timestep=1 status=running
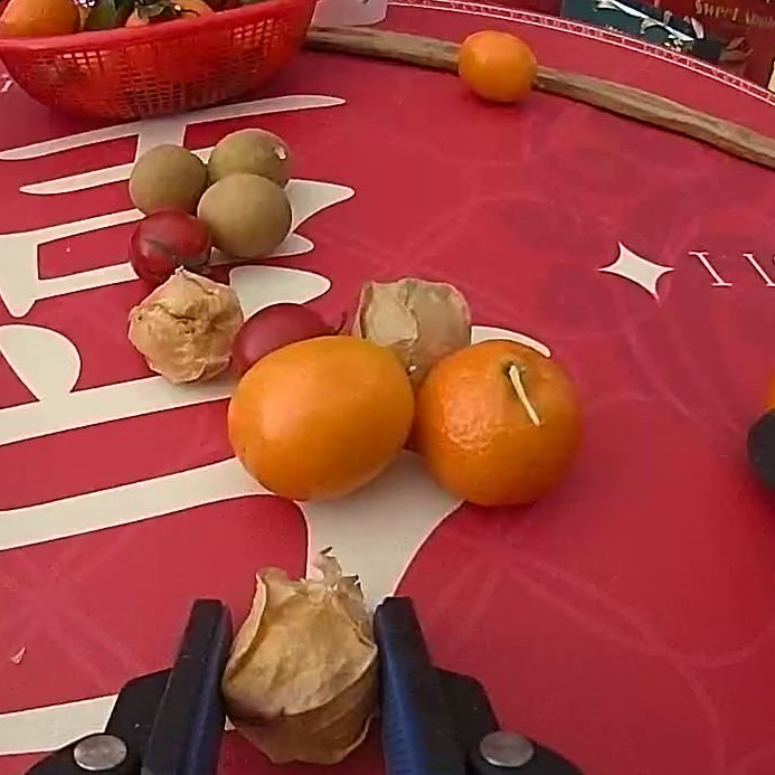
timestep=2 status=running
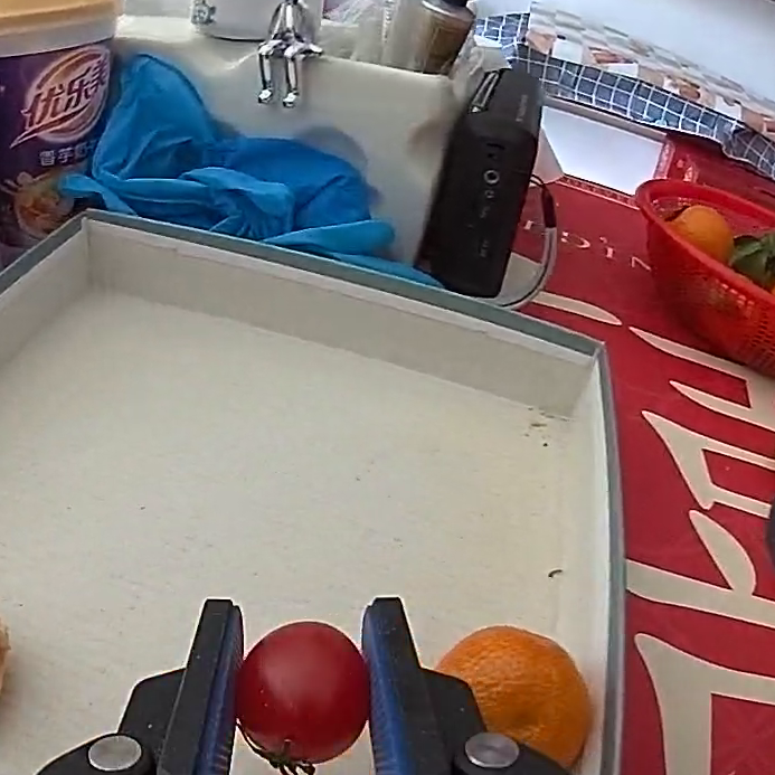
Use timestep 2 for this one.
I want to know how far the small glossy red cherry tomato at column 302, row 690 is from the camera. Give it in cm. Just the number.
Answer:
10.3
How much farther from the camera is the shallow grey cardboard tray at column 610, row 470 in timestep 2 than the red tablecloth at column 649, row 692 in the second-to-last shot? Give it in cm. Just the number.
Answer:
6.0
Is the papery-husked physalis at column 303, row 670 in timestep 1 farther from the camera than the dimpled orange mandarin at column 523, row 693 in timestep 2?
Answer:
No
